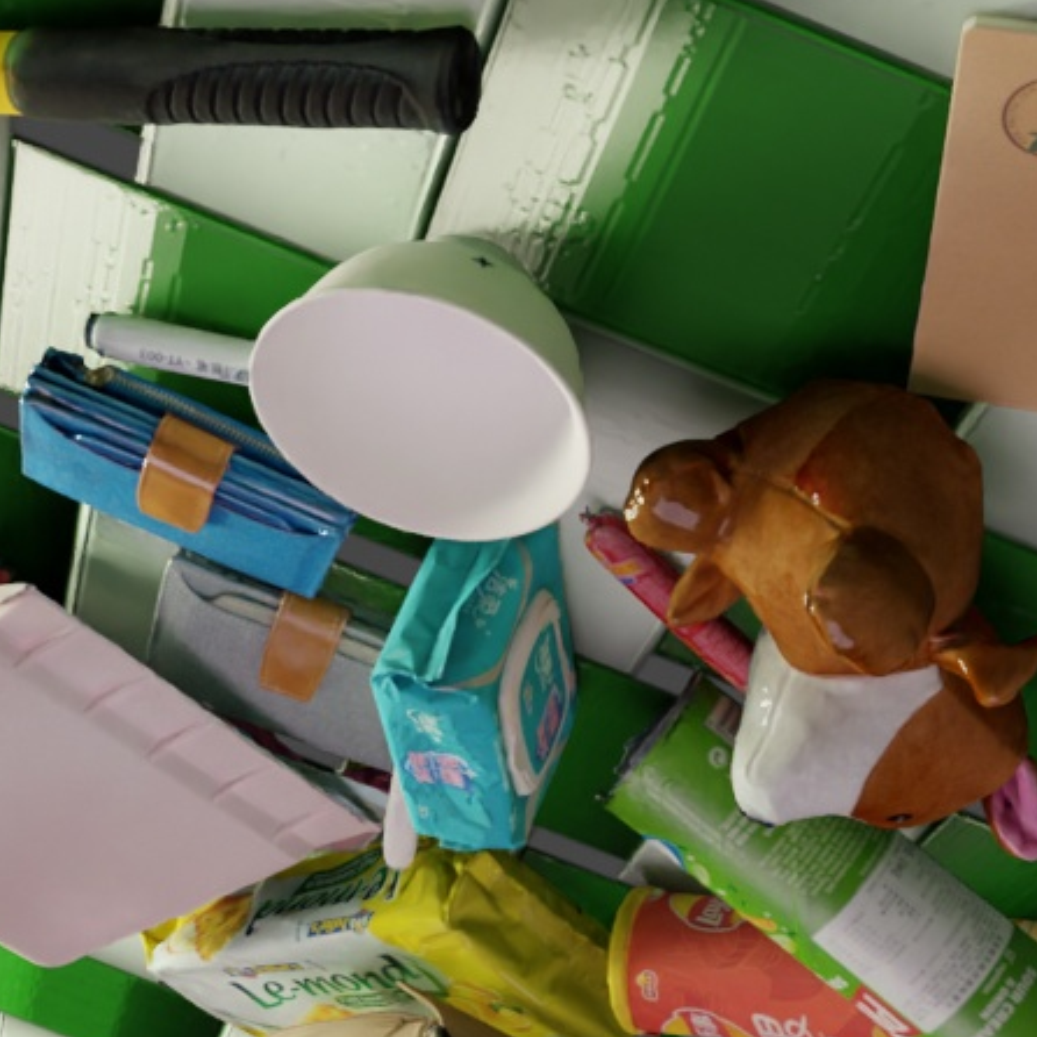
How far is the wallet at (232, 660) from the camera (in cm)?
93.3
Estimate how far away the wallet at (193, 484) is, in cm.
83.2
